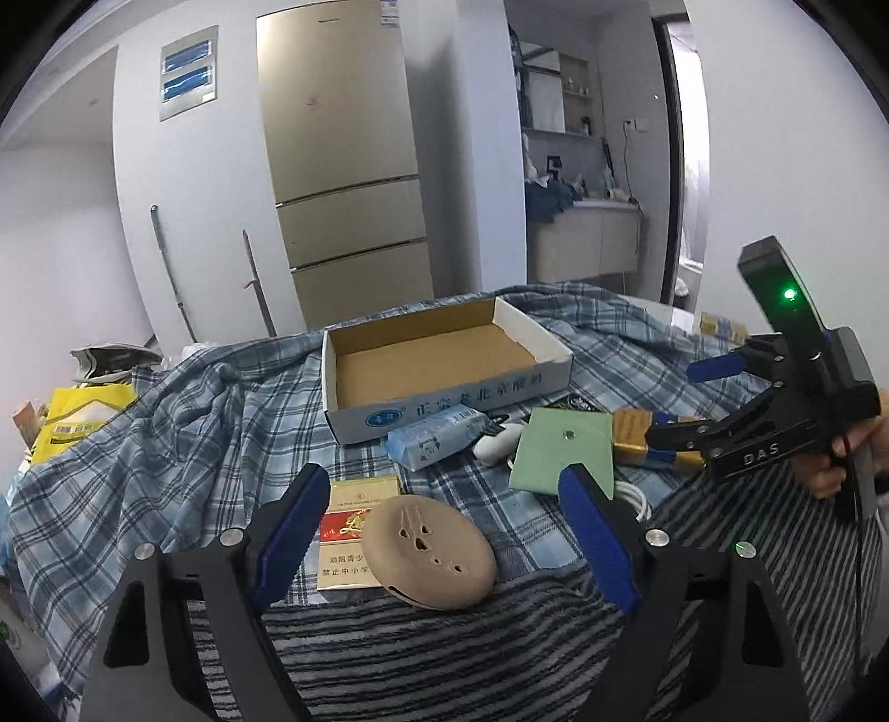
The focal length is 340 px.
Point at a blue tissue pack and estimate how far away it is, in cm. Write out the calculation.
Position in the image: (438, 441)
Edge pixels: (389, 457), (488, 417)
Apparent span = √((488 - 389)² + (457 - 417)²) = 107 px
Physical span ≈ 8.5 cm
Distance from the camera = focal length × physical span / apparent span = 340 × 8.5 / 107 = 27.0 cm
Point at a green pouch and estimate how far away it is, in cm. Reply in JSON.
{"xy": [562, 453], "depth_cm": 23.0}
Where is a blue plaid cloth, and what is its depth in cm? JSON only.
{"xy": [166, 434], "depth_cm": 30.0}
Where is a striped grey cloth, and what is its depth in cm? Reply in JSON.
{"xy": [444, 655], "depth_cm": 11.6}
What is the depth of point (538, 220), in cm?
142.7
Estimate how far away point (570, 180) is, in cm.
176.7
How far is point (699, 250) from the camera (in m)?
2.22
